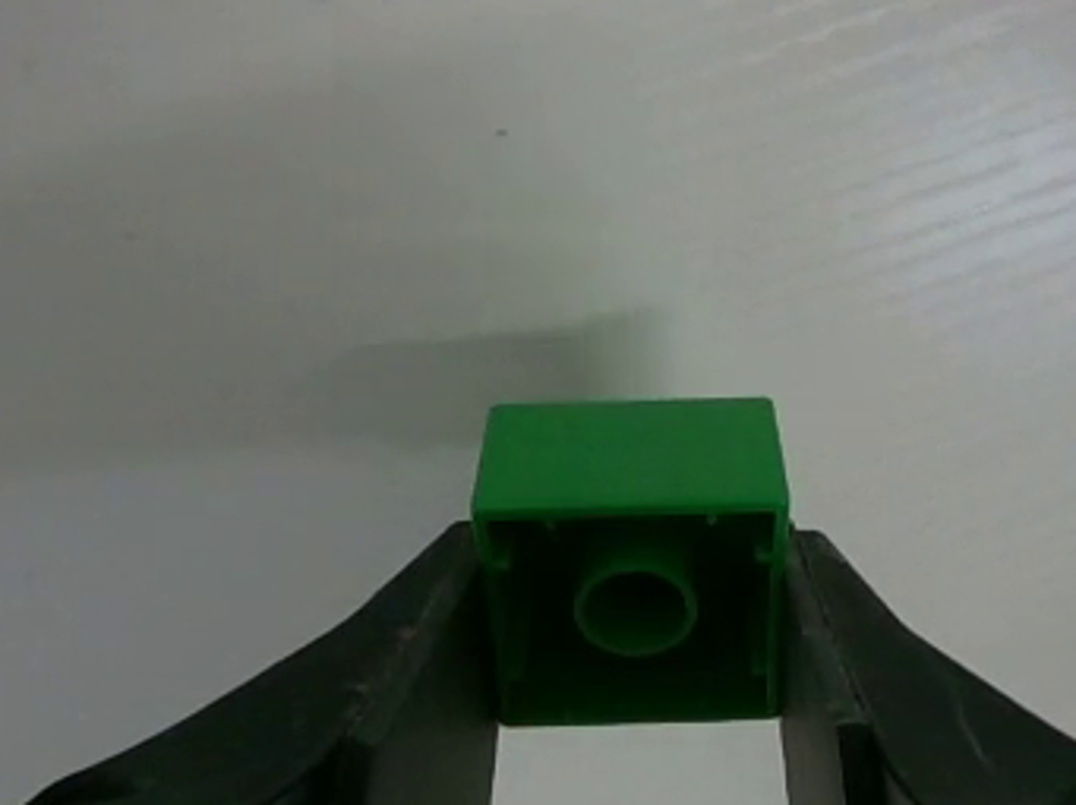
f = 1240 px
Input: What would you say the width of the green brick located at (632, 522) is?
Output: Just about 3.1 cm.
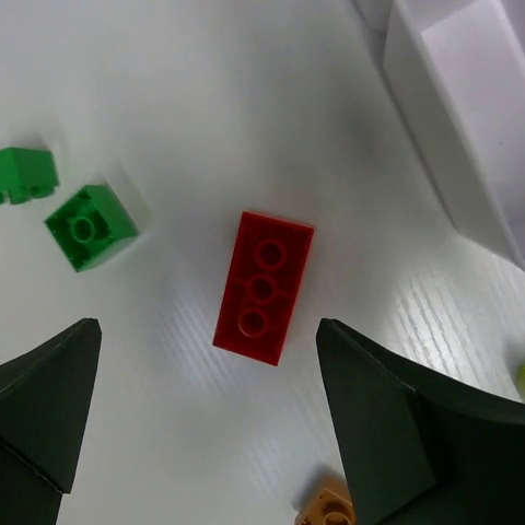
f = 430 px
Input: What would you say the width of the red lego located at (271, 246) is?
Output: Just about 3.1 cm.
